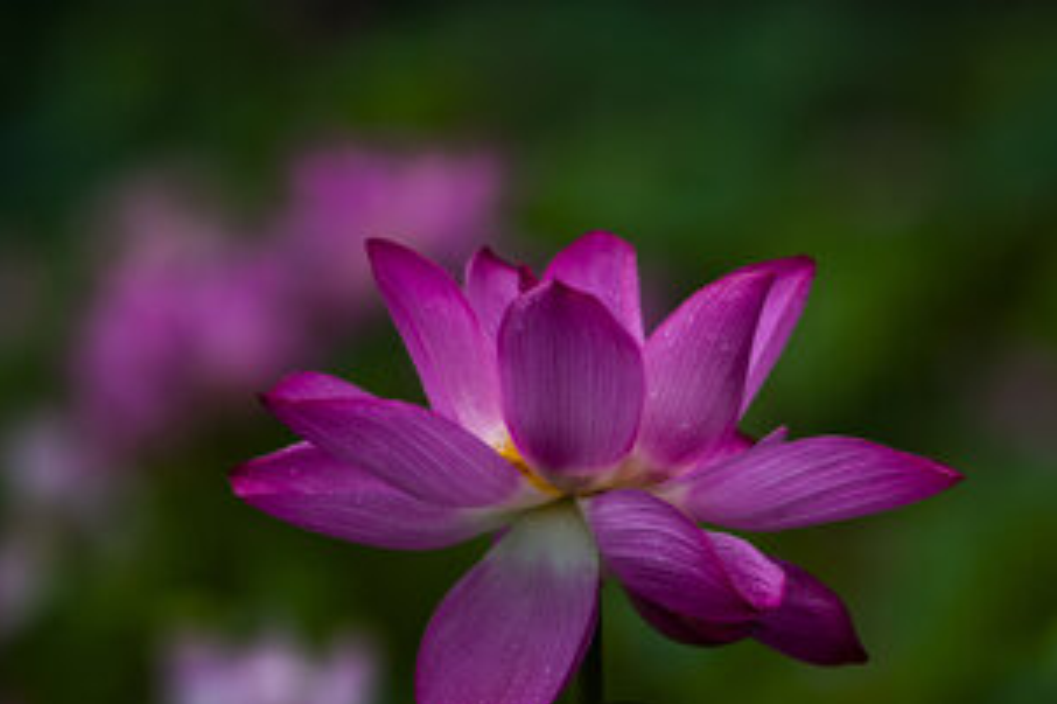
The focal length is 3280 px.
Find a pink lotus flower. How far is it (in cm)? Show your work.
Position in the image: (575, 471)
Edge pixels: (246, 464), (946, 485)
Span in the image = √((946 - 246)² + (485 - 464)²) = 700 px
True span ≈ 23.7 cm
Depth = focal length × true span / span in the image = 3280 × 23.7 / 700 = 111.1 cm
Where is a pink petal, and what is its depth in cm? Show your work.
Position in the image: (806, 485)
Edge pixels: (666, 495), (957, 474)
Span in the image = √((957 - 666)² + (495 - 474)²) = 292 px
True span ≈ 9.9 cm
Depth = focal length × true span / span in the image = 3280 × 9.9 / 292 = 111.2 cm
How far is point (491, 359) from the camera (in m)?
1.140
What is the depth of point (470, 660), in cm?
110.3
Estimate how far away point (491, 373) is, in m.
1.140
